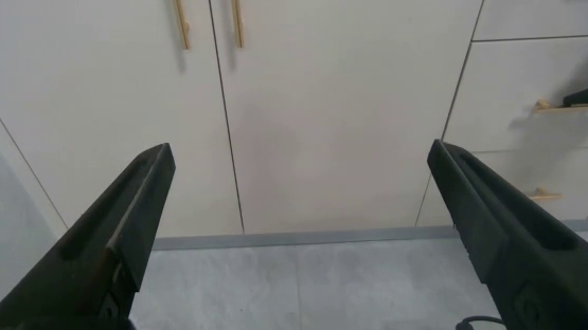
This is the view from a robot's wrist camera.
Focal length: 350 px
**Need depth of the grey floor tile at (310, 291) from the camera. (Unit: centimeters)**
83.1

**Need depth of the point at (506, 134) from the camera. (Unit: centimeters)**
69.8

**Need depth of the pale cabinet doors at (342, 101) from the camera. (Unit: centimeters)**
62.6

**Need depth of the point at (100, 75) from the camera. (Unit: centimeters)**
56.2

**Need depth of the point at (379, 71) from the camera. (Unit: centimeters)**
59.8

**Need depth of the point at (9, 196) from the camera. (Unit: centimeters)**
65.4

